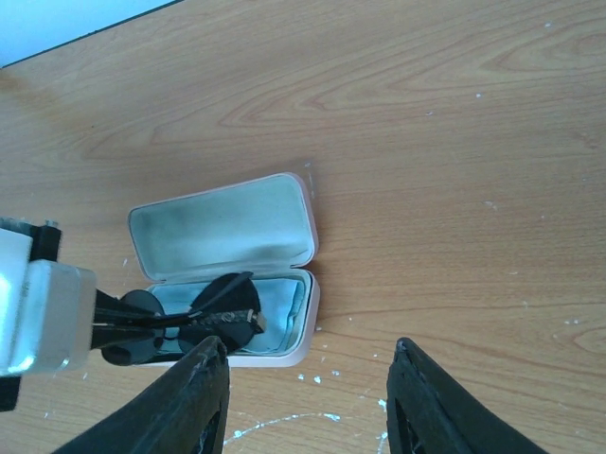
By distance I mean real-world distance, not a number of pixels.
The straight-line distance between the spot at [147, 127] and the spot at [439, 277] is thirty-five centimetres.
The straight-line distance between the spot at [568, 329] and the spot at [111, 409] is thirty-four centimetres.
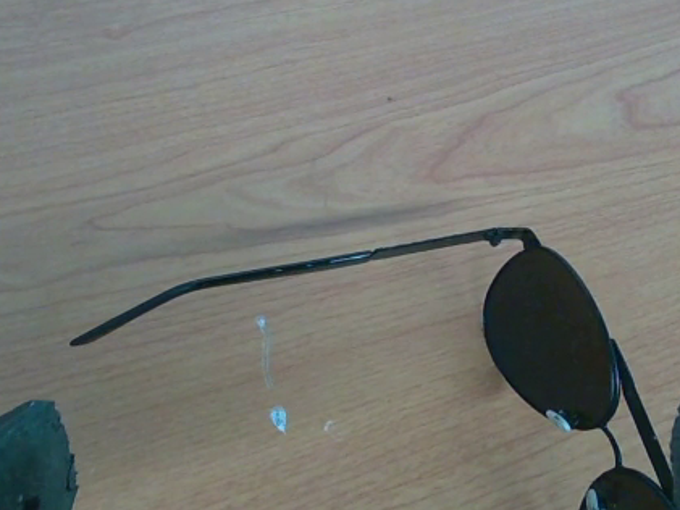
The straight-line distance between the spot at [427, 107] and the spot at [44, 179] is sixteen centimetres.
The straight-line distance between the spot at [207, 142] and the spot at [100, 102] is five centimetres.
